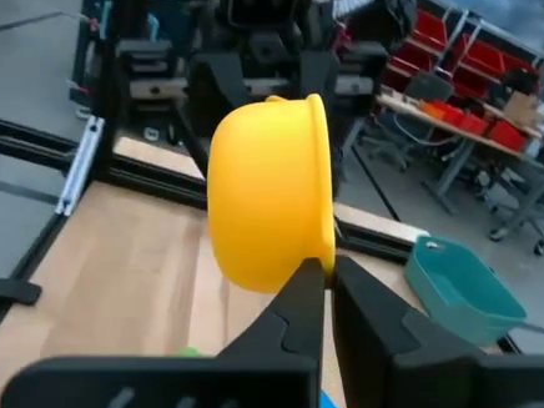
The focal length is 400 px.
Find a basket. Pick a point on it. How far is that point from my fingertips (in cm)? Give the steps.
Where the fingertips would meet: pixel (321, 272), depth ≈ 10.9 cm
Basket: pixel (438, 258), depth ≈ 78.4 cm
Ahead = object depth − fingertip depth = 78.4 − 10.9 = 67.5 cm
Right of the fingertips ≈ 29.5 cm
Down from the fingertips ≈ 8.9 cm
Total distance = √(ahead² + right² + down²) = √(67.5² + 29.5² + 8.9²) = 74.2 cm
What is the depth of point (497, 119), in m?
3.401
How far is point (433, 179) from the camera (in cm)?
412.4
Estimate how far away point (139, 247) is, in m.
0.547
